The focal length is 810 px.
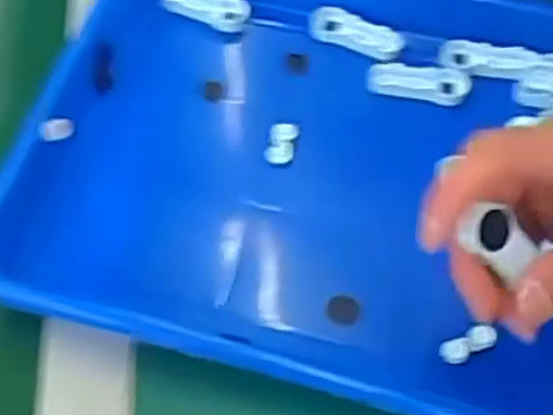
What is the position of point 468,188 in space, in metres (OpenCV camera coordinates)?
(0.064, -0.006, 0.280)

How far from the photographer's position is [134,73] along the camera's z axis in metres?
0.45

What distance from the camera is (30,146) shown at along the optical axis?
1.329 feet

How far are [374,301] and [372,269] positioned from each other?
16mm

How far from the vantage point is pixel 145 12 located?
465mm

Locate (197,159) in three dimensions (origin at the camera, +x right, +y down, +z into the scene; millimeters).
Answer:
(-42, -26, 430)

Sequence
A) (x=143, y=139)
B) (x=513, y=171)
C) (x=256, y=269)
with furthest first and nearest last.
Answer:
(x=143, y=139), (x=256, y=269), (x=513, y=171)

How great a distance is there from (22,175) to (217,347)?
135 mm

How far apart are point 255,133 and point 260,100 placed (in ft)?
0.07

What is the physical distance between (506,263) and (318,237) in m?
0.12

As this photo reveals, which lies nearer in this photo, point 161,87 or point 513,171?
point 513,171

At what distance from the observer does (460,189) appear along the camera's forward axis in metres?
0.28

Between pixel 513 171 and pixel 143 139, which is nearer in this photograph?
pixel 513 171

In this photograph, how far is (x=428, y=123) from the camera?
1.455 ft

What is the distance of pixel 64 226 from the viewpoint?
398 millimetres

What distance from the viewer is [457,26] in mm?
459

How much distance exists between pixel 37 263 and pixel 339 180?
157 mm

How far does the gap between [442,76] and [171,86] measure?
14.8cm

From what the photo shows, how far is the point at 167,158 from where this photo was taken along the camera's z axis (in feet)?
1.41

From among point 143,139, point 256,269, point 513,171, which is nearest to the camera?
point 513,171

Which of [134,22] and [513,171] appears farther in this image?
[134,22]

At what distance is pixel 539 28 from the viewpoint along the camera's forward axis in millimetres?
451

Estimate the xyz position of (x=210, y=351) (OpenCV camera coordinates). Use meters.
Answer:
(-0.028, 0.061, 0.345)
